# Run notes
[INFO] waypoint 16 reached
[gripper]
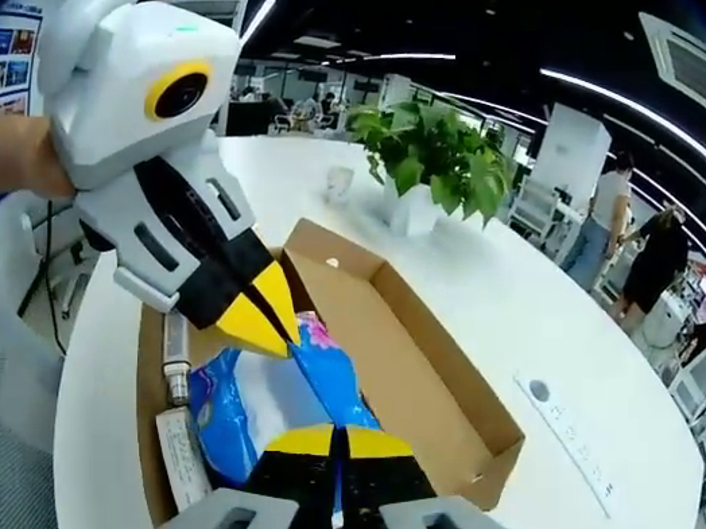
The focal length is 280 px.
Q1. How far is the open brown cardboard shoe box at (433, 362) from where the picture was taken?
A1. 12.2 inches

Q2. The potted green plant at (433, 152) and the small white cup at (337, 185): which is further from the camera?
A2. The small white cup

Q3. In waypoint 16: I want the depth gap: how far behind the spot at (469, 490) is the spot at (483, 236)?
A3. 25.3 inches

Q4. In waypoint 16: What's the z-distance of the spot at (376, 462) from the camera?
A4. 2.7 inches

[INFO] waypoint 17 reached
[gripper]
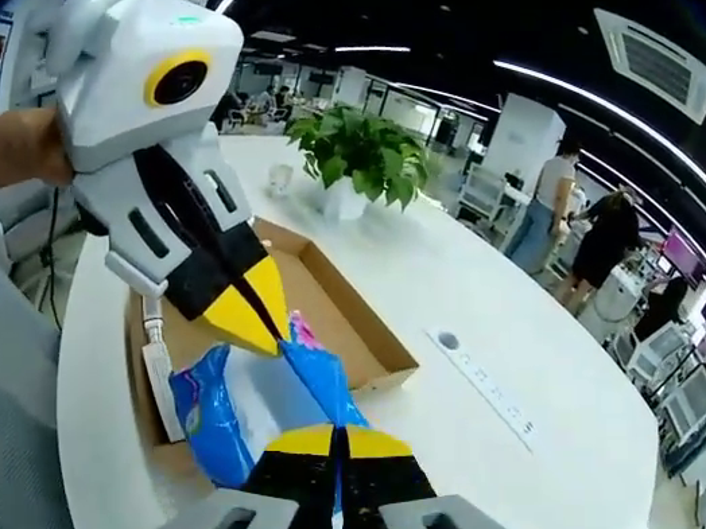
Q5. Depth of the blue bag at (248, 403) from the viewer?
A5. 4.8 inches

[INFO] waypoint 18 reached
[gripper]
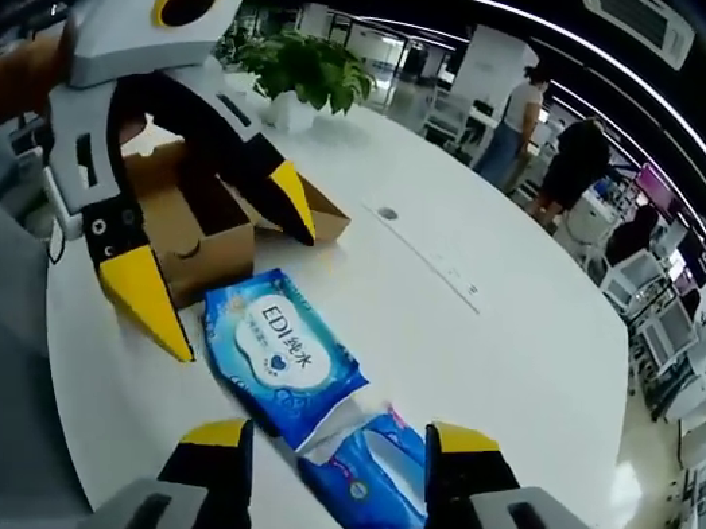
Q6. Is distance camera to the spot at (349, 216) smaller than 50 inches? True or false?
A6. True

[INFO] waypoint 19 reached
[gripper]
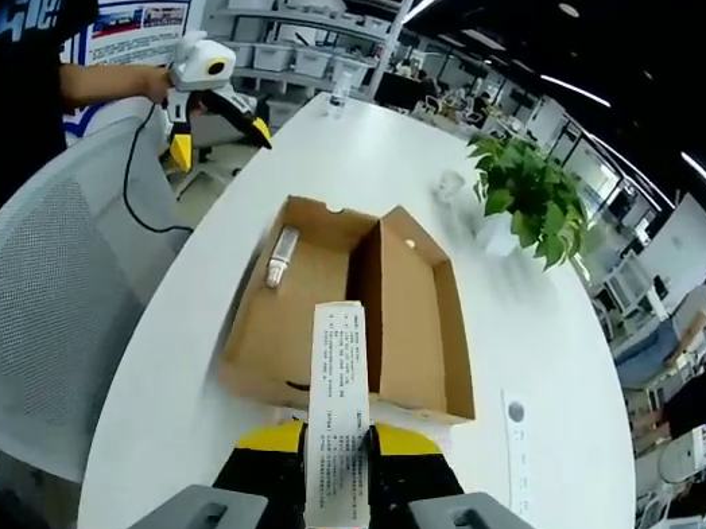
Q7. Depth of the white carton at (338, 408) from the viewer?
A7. 4.4 inches

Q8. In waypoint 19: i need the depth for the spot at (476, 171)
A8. 47.1 inches

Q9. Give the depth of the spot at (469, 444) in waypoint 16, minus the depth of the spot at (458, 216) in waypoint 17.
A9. -121.8 inches

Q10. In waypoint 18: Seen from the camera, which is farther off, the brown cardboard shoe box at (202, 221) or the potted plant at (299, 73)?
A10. The potted plant

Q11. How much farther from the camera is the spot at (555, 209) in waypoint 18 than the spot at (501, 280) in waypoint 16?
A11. 61.2 inches

